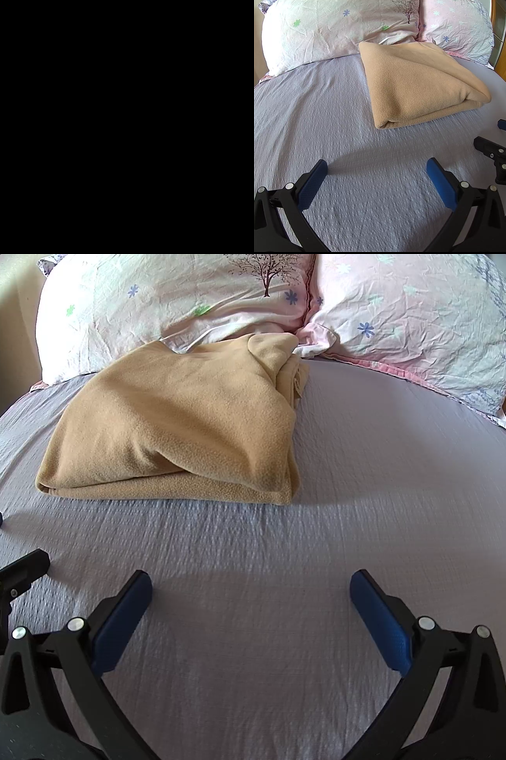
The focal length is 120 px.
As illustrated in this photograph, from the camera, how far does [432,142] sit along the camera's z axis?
0.444 ft

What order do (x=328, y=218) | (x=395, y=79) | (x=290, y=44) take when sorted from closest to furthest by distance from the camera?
(x=328, y=218) → (x=395, y=79) → (x=290, y=44)

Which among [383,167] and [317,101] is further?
[317,101]

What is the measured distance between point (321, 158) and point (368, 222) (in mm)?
83

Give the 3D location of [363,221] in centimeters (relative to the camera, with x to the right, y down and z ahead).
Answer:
(-1.4, 8.7, 8.4)

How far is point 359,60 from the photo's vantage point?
261mm

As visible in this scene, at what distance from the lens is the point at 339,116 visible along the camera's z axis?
15.3 cm

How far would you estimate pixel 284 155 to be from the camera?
0.116 meters

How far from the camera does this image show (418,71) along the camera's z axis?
5.37 inches

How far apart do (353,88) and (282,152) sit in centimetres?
14.9

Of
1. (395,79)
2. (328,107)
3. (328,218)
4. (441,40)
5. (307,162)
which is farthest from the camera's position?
(441,40)

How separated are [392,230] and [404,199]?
35mm

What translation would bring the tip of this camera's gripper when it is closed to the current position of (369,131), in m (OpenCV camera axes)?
(-0.008, -0.032, 0.012)

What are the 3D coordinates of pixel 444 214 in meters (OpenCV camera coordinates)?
(0.067, 0.090, 0.086)

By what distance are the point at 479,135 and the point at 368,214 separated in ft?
0.622

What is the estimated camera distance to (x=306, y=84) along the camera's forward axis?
0.206 meters

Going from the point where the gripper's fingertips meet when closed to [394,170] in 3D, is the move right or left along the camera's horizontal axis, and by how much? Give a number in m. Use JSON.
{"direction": "right", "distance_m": 0.019}

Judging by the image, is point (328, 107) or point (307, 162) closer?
point (307, 162)

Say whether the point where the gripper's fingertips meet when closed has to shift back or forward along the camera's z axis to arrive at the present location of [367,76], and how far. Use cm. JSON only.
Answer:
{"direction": "forward", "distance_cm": 2.4}

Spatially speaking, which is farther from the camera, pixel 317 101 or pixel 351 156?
pixel 317 101

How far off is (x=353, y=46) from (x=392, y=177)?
12.61 inches

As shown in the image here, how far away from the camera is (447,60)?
0.174 m

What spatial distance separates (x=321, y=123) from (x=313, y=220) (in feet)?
0.392

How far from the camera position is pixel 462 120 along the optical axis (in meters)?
0.158

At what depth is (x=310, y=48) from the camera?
227 mm

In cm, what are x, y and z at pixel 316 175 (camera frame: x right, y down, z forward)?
(-5.4, 4.2, 8.6)

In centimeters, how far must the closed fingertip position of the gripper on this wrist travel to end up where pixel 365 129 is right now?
3.8
